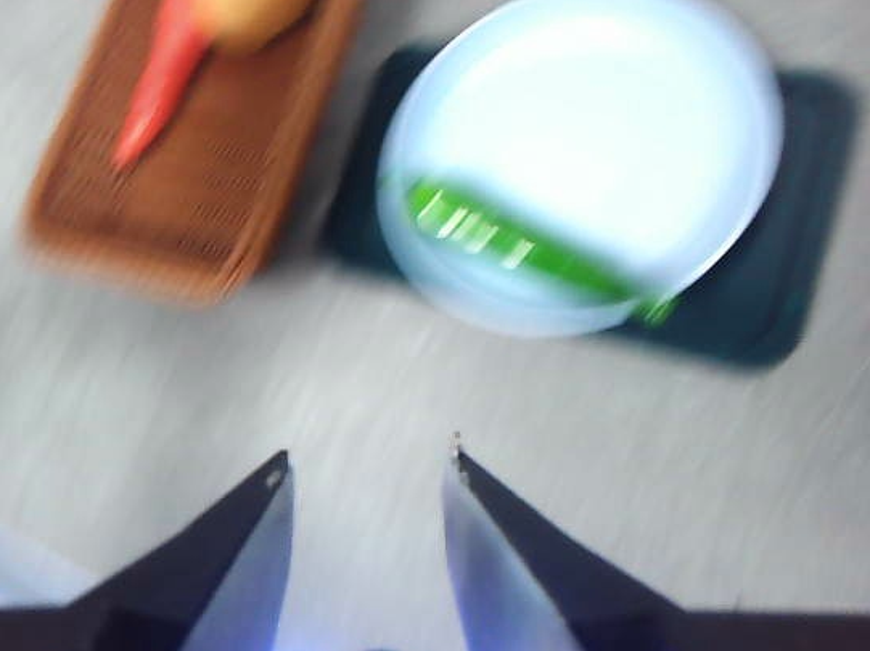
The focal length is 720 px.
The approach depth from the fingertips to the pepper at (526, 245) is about 25.3 centimetres.
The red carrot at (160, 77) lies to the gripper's left.
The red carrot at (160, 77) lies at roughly 49.5 centimetres from the camera.
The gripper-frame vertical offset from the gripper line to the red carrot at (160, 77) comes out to 5.3 centimetres up.
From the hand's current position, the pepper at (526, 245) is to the right.
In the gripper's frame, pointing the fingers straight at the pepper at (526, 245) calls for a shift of 8.3 centimetres right and 2.4 centimetres down.
